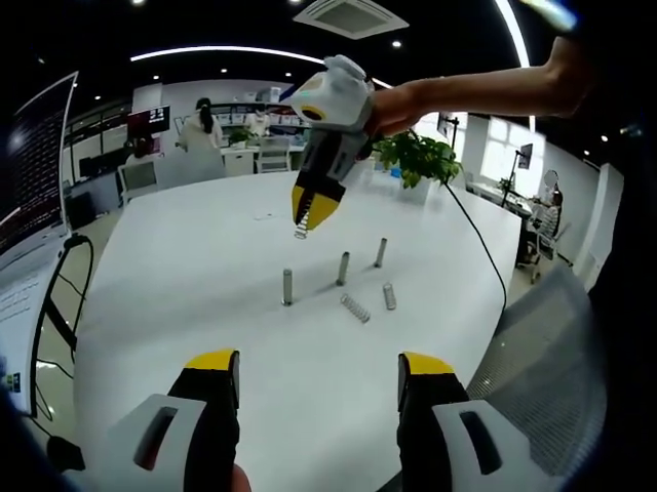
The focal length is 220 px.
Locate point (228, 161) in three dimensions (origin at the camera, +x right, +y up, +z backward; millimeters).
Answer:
(-1280, 1275, -2530)

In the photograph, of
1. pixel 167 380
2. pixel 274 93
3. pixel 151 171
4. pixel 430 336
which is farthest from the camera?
pixel 274 93

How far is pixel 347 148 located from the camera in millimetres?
221

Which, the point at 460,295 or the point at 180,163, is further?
the point at 180,163

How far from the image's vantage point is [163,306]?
10.33 inches

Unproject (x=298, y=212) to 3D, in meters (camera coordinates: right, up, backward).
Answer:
(-0.032, 0.054, -0.267)

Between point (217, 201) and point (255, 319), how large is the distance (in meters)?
0.565

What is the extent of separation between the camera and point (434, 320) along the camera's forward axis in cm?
30.0

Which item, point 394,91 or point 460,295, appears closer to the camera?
point 394,91

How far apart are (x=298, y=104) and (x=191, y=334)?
304mm

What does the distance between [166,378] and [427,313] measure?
1.245ft

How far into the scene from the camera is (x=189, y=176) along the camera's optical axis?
103.2 cm

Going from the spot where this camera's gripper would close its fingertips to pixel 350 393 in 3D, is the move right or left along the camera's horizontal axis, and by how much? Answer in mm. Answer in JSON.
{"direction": "right", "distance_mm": 26}

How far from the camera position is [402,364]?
91 mm

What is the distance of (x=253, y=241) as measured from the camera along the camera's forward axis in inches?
18.05

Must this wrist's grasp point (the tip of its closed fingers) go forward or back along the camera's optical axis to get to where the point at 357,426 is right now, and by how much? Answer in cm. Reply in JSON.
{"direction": "forward", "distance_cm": 4.9}

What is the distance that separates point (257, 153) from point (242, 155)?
0.233m

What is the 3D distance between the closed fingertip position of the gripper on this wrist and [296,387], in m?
0.123

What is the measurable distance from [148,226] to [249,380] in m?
0.574

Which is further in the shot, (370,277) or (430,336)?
(370,277)

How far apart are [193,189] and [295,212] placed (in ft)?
2.688

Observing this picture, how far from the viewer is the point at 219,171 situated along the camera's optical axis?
3.907 ft

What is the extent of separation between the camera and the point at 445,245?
540 mm

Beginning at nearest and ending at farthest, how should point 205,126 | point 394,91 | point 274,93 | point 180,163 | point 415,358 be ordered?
1. point 415,358
2. point 394,91
3. point 180,163
4. point 205,126
5. point 274,93

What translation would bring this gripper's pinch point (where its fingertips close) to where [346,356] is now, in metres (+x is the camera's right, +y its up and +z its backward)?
(0.024, -0.063, -0.127)

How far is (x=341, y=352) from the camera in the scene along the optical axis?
247mm

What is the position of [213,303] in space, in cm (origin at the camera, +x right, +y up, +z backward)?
(-16.4, -7.1, -28.8)
